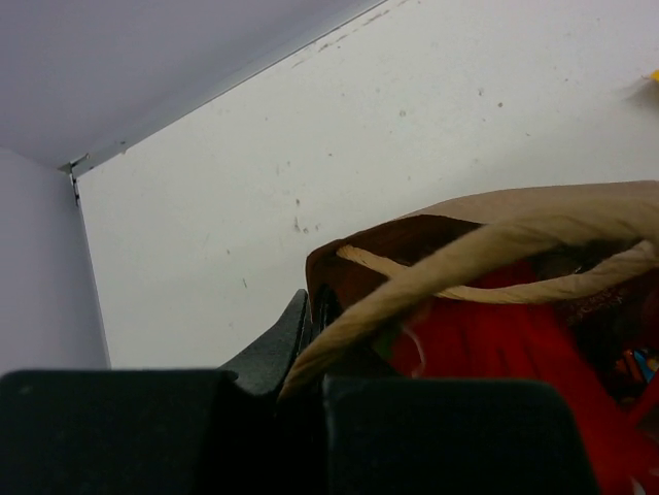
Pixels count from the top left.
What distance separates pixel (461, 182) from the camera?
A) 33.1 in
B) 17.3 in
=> B)
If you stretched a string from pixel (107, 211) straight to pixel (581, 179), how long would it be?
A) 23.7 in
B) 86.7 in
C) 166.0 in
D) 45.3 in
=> A)
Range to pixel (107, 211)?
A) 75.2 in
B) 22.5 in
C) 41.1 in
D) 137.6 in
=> B)
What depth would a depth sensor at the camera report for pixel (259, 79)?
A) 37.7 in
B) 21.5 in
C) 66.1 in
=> B)
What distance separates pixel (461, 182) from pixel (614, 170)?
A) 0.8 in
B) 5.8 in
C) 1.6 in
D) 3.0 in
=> B)
